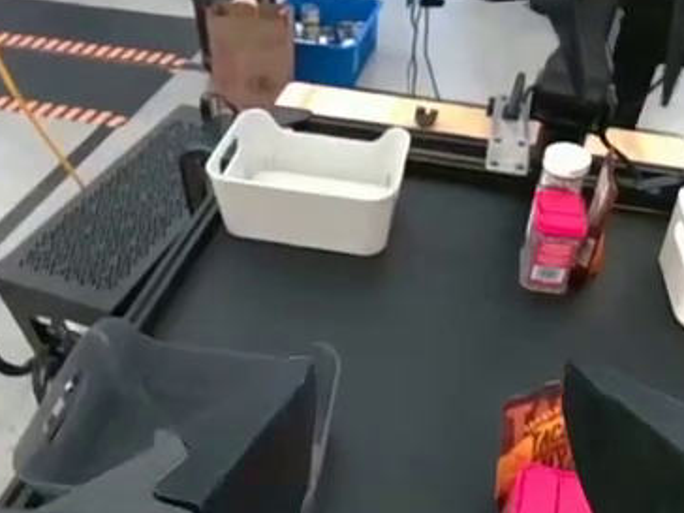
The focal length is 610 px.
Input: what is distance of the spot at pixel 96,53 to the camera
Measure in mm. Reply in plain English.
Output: That's 3050 mm.
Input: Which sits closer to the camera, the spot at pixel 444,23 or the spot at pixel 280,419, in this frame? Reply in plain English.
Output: The spot at pixel 280,419 is closer to the camera.
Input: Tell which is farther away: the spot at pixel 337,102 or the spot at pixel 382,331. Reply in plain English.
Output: It would be the spot at pixel 337,102.
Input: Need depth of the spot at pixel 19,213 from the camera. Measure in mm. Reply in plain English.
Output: Somewhere near 2145 mm.
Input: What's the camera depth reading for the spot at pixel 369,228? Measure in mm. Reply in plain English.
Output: Roughly 618 mm from the viewpoint.
